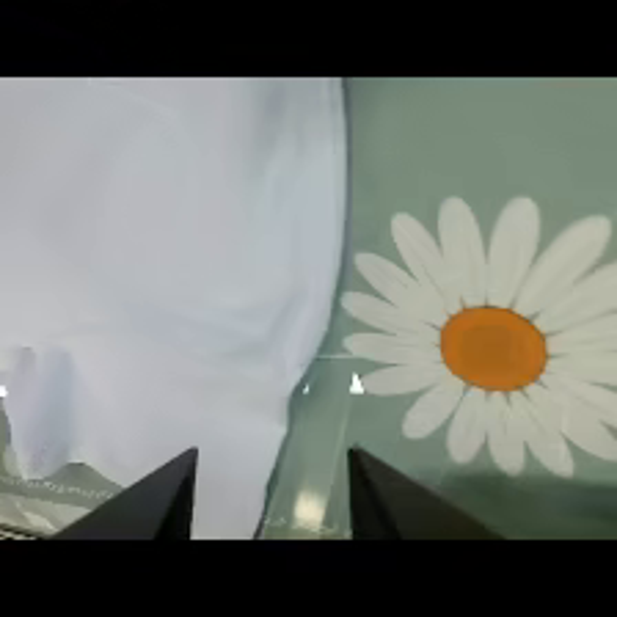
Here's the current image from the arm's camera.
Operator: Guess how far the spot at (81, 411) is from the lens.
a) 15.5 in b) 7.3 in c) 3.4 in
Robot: a
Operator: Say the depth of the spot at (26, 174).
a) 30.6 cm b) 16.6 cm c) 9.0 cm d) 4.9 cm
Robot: a
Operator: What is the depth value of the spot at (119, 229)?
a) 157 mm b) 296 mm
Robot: b
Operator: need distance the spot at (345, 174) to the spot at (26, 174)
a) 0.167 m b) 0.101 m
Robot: a
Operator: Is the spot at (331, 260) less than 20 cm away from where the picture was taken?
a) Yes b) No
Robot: b
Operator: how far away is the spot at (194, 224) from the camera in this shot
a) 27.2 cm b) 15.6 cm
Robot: a
